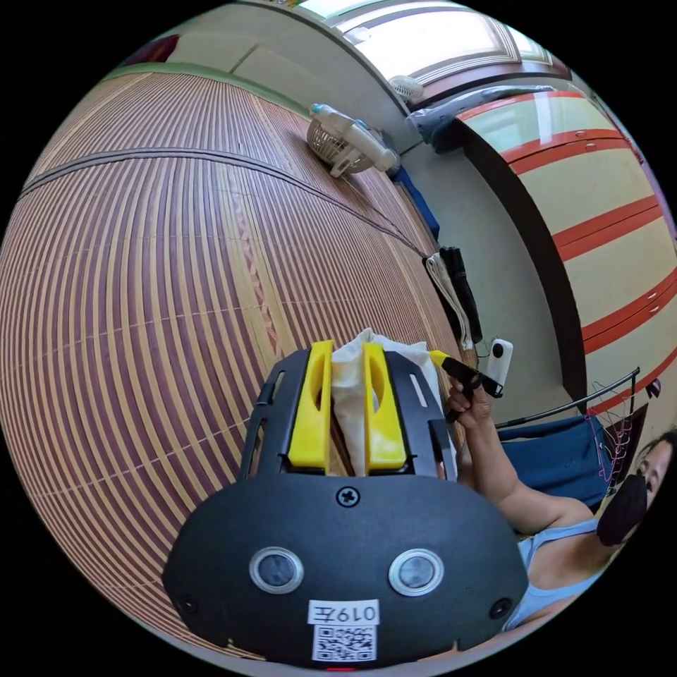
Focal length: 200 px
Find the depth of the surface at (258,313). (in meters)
0.170 meters from the camera.
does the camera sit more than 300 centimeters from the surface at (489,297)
no
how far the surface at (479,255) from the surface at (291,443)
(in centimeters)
approx 175.1 centimeters
